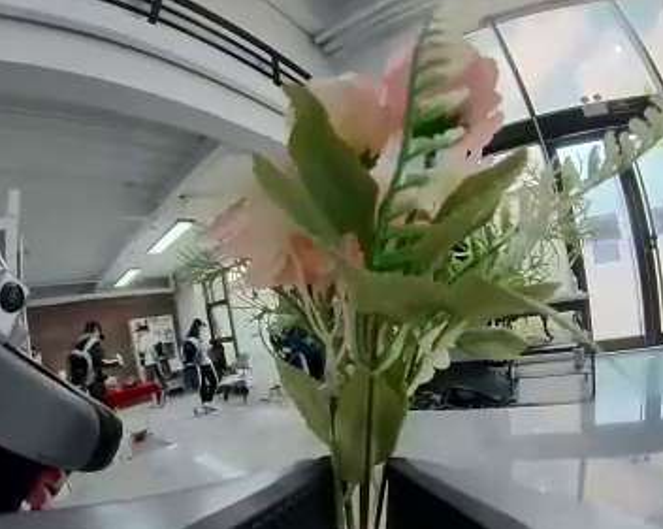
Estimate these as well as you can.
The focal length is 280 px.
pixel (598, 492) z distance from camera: 0.14 m.
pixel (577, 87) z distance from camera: 2.39 m.
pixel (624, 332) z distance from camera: 2.02 m.
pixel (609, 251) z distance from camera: 2.19 m.
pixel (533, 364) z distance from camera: 2.03 m.
